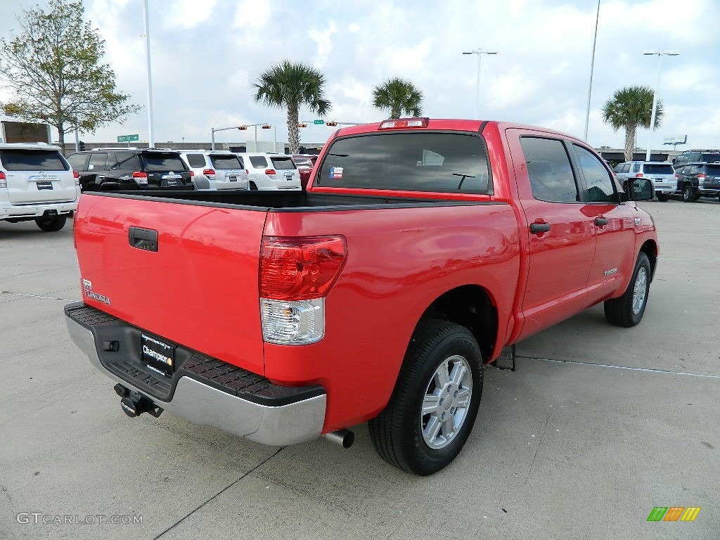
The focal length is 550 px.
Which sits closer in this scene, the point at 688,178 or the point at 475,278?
the point at 475,278

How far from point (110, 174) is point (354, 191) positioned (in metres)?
11.6

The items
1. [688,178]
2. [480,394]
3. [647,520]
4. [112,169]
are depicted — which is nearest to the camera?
[647,520]

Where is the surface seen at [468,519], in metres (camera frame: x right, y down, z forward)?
(0.50, 1.15, 2.54)

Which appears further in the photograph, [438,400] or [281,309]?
[438,400]

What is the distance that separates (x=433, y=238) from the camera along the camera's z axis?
2.56 metres

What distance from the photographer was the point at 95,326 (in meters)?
2.87

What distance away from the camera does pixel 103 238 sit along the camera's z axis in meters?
2.84

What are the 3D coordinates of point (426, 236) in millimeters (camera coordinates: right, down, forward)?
(304, -153, 2521)

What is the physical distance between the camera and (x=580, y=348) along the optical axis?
488cm

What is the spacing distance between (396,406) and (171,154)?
1338 cm

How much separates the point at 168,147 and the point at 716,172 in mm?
43033

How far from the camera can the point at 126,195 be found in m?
2.82

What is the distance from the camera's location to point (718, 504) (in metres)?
2.68

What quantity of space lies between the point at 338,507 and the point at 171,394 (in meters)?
0.95

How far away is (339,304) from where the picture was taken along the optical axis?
2.12 meters

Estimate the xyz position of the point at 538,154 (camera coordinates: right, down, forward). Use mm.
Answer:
(1216, -789, 3756)

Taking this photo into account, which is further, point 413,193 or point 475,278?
point 413,193

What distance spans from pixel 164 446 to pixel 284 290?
1.65 metres

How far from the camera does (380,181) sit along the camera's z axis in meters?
3.96

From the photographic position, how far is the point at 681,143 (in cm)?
5250

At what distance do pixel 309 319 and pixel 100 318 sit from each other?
5.01ft

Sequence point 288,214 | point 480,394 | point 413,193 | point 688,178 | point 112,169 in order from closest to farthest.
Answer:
point 288,214 → point 480,394 → point 413,193 → point 112,169 → point 688,178
